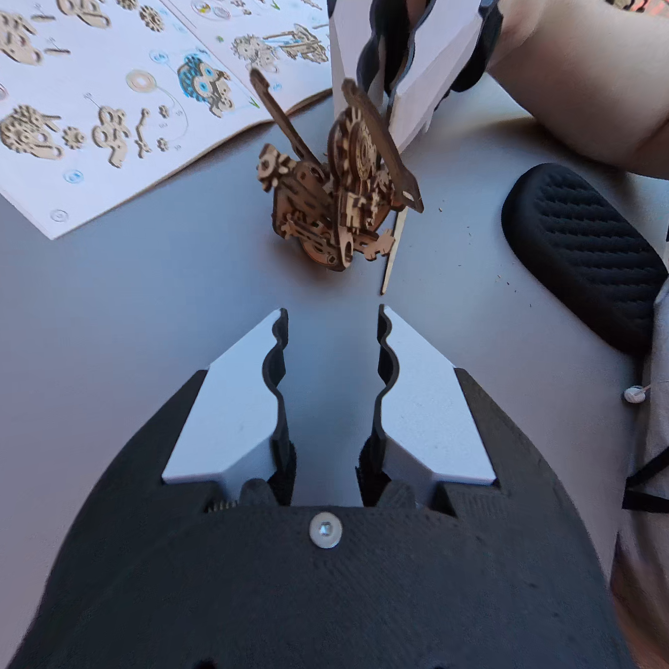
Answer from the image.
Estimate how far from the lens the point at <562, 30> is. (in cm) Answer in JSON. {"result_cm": 21.9}
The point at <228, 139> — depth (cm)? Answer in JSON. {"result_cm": 17.9}
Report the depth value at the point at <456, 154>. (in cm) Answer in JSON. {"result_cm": 24.7}
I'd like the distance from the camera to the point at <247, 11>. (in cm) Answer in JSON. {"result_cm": 21.1}
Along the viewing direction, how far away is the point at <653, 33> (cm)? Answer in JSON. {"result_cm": 23.3}
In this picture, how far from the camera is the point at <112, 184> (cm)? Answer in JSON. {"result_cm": 14.9}
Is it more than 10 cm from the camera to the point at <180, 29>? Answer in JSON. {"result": true}
